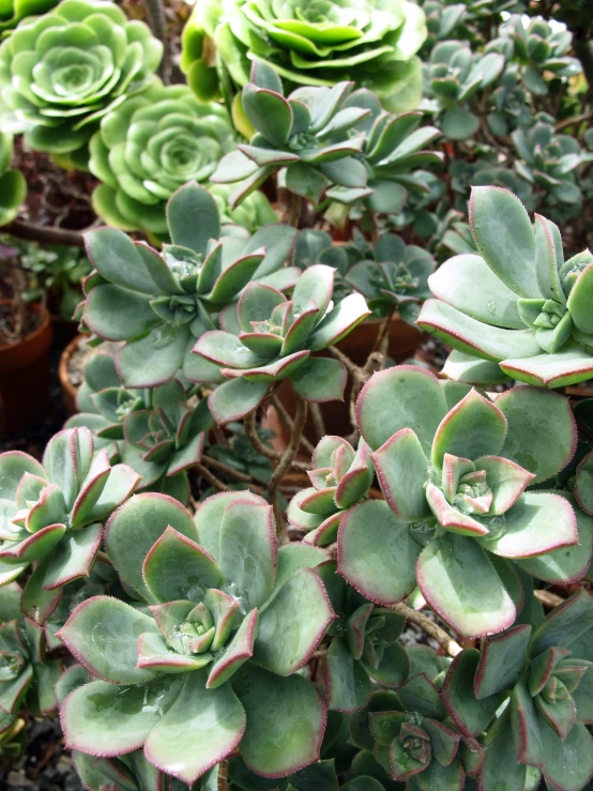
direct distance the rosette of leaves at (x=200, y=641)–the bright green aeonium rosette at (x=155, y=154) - 39.5 cm.
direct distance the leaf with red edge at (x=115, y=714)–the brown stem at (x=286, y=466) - 16.1 cm.
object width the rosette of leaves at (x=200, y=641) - 11.9 cm.
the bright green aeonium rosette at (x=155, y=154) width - 10.4 cm.
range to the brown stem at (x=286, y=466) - 52.6 cm.
